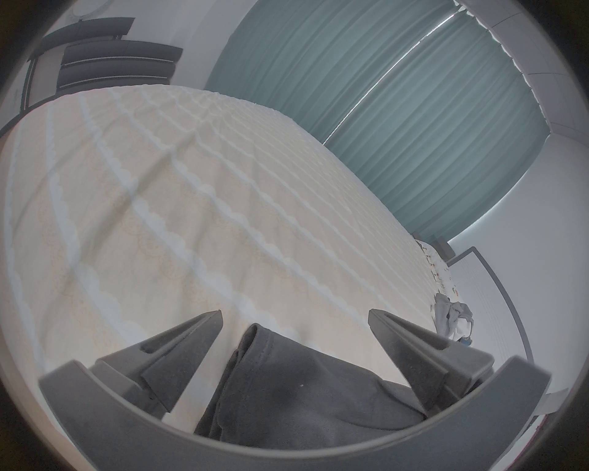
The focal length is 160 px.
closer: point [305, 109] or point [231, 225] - Point [231, 225].
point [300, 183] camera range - 34.9cm.
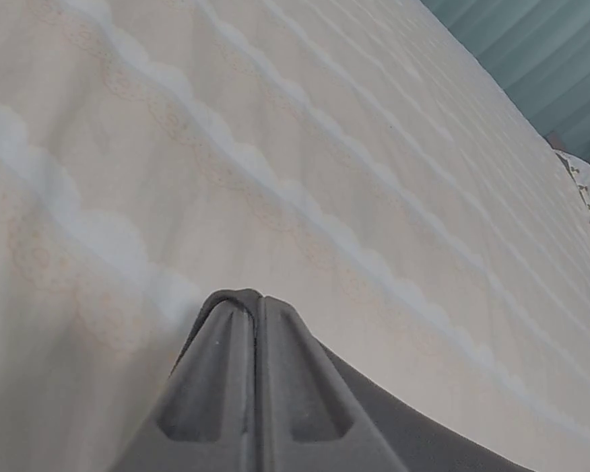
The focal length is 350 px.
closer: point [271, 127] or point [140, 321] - Point [140, 321].
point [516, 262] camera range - 34.0cm.
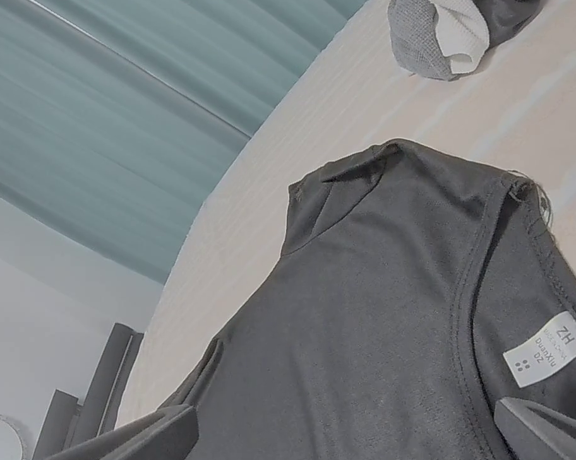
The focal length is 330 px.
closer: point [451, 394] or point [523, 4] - Point [451, 394].
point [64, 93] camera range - 167.8cm.
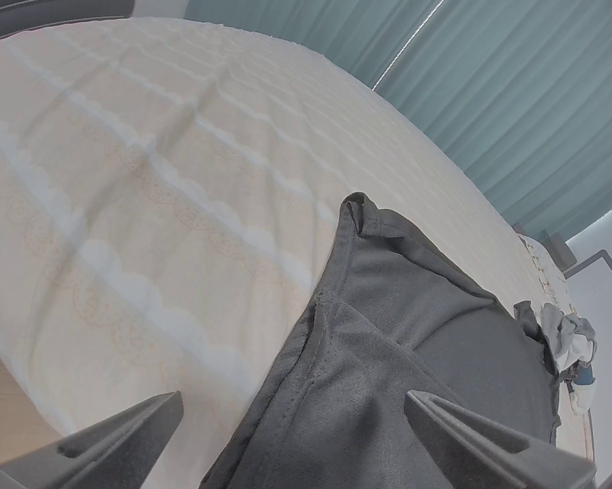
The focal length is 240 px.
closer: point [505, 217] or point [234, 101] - Point [234, 101].
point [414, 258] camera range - 23.7cm.
